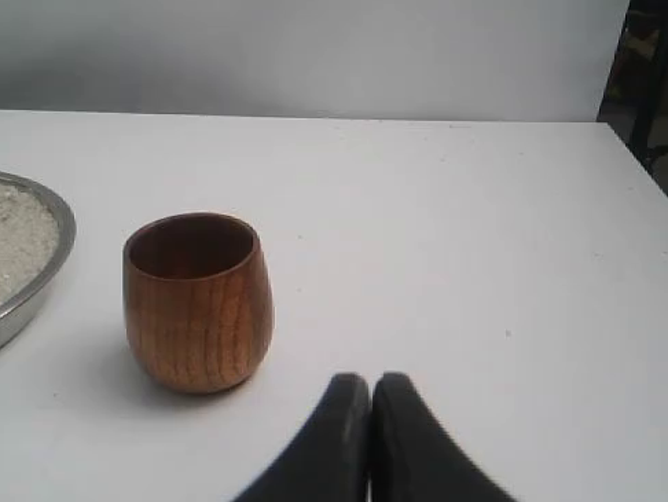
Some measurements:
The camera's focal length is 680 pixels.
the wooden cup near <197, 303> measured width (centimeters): 7.1
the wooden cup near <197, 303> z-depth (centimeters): 31.6
